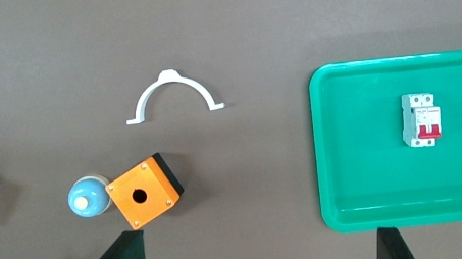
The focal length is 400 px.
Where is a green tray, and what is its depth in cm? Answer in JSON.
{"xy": [378, 182], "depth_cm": 62.8}
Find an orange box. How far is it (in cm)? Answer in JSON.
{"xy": [149, 190], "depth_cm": 56.3}
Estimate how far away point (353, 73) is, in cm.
61.3
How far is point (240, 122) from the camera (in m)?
0.620
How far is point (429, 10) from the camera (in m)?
0.609
